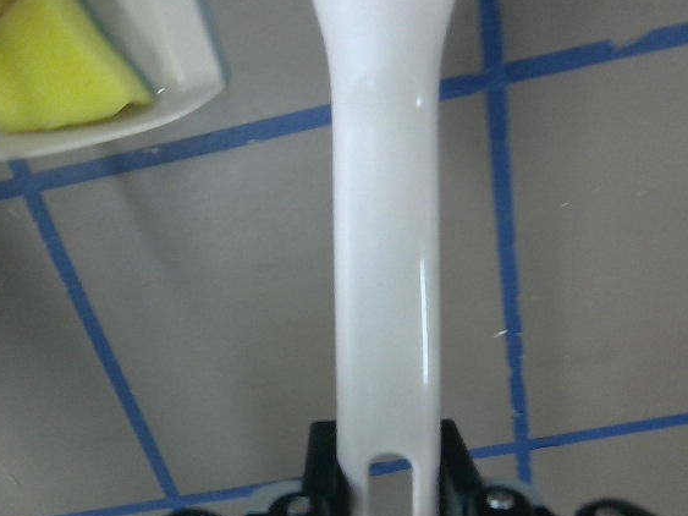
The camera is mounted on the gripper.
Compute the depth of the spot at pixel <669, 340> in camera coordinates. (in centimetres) About 36.9 cm from the camera.
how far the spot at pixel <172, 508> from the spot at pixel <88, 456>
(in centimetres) Approximately 7.6 cm.
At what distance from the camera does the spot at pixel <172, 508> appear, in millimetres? Close to 433 mm.
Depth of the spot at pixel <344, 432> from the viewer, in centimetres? Its depth is about 13.1 cm.
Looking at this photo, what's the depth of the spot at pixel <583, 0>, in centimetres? I'd say 27.4 cm.
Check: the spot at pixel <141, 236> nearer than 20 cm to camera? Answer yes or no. no
